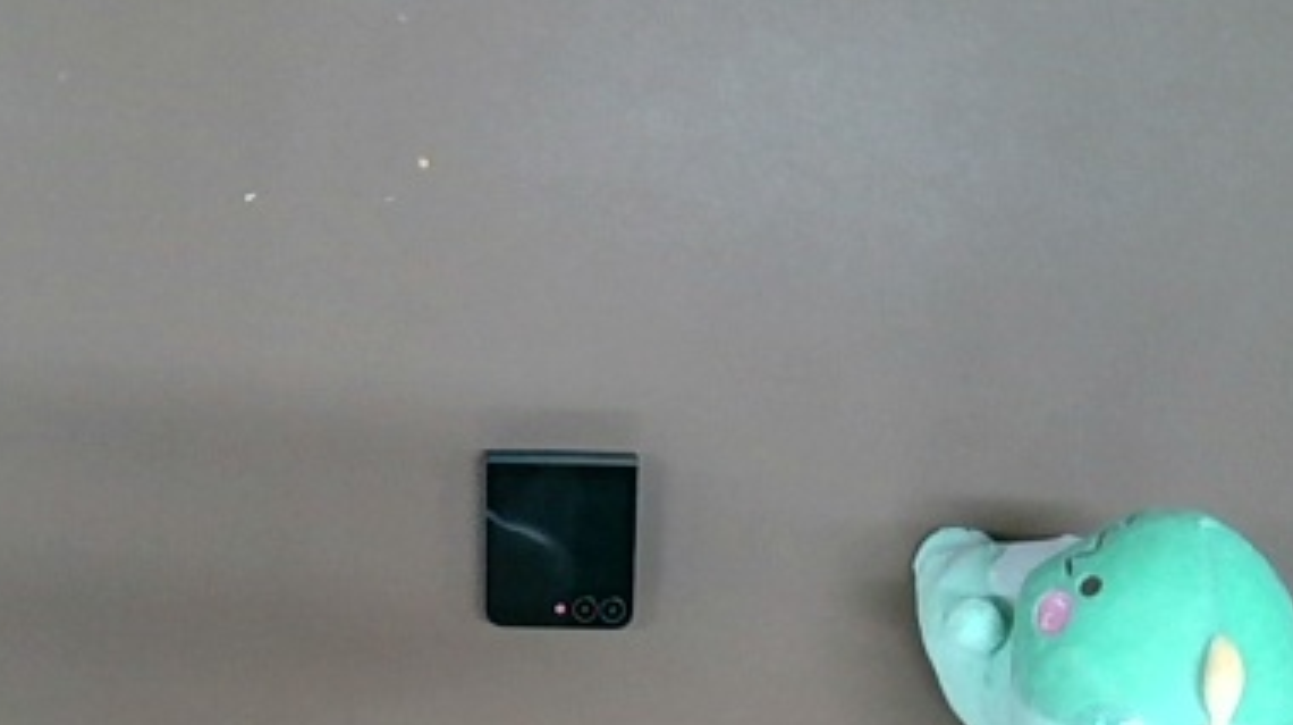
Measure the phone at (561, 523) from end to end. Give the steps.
Physical span ≈ 8.3 cm
Edges: (561, 454), (561, 627)
Apparent span = 627 - 454 = 173 px
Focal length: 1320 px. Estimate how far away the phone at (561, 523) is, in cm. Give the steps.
Depth = focal length × physical span / apparent span = 1320 × 8.3 / 173 = 63.3 cm
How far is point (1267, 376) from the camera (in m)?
0.61
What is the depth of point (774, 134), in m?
0.59
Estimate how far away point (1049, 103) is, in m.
0.58
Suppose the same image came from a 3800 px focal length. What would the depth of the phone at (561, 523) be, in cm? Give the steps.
Depth = focal length × physical span / apparent span = 3800 × 8.3 / 173 = 182.3 cm
